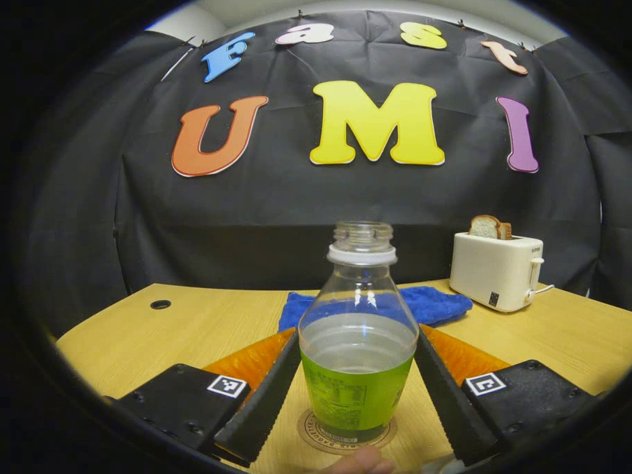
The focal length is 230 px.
distance camera the white toaster at (493,271)
Measure in m. Answer: Estimated at 0.305 metres.
How far back from the blue cloth at (422,305) is the spot at pixel (255,162) along the optical axis? Measure in m. Answer: Something like 0.167 metres.
How far does the wooden table at (202,326) lie from the point of view of this shot? Measure in m. Answer: 0.322 metres or so.
Report the depth value at the spot at pixel (361,386). Measure in m. Answer: 0.086 metres or so.
